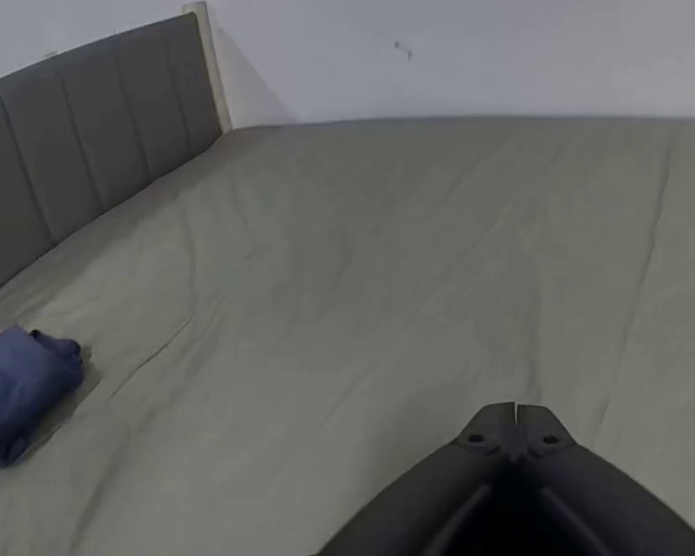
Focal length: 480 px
1. I need to know if the spot at (636, 462) is closer than 20 cm to the camera.
no
2. What is the depth value of the spot at (614, 228)? Reply in plain English.
From the viewpoint of this photo, the spot at (614, 228) is 54.7 cm away.
3. Estimate the extra distance from the camera to the spot at (429, 120) compared with the spot at (643, 70). Reply in plain English.
The depth of the spot at (429, 120) minus the depth of the spot at (643, 70) comes out to 23.5 cm.
4. What depth does the camera see the spot at (402, 91) at? Reply in plain English.
Relative to the camera, the spot at (402, 91) sits at a depth of 111.8 cm.
5. Next: the spot at (498, 318) or the spot at (113, 30), which is closer to the camera? Reply in plain English.
Of the spot at (498, 318) and the spot at (113, 30), the lower depth value goes to the spot at (498, 318).
